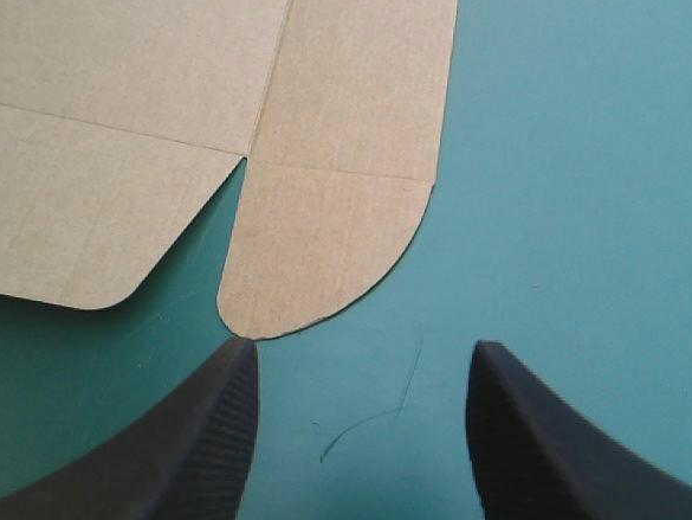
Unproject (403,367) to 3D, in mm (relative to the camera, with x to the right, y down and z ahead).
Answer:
(25, 46, 255)

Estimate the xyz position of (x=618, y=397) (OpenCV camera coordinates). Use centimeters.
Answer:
(11.4, 5.7, 24.9)

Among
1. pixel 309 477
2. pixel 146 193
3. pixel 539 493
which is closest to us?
pixel 539 493

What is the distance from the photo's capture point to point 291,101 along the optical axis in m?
0.305

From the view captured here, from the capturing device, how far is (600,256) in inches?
10.77

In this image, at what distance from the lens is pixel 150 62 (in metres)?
0.312

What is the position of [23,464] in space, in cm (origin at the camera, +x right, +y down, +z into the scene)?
(-12.8, 8.1, 24.2)

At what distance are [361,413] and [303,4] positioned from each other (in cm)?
22.8

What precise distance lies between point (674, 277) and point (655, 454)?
0.261 feet

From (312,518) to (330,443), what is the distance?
2.8 cm

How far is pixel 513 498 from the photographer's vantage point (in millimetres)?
94

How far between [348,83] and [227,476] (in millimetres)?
246

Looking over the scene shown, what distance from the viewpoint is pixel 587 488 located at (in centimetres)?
7.2

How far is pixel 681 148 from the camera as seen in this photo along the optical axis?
0.962 ft

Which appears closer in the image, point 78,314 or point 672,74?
point 78,314

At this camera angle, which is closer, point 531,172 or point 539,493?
point 539,493

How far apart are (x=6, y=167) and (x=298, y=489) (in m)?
0.206

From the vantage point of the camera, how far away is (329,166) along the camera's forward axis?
0.955 ft

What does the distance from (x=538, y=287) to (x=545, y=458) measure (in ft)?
0.654

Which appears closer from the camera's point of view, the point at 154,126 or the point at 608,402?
the point at 608,402

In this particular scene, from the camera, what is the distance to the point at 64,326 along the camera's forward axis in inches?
10.32

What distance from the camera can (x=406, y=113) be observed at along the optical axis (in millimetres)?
302

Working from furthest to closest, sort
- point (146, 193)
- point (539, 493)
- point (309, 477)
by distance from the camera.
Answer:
point (146, 193) > point (309, 477) > point (539, 493)
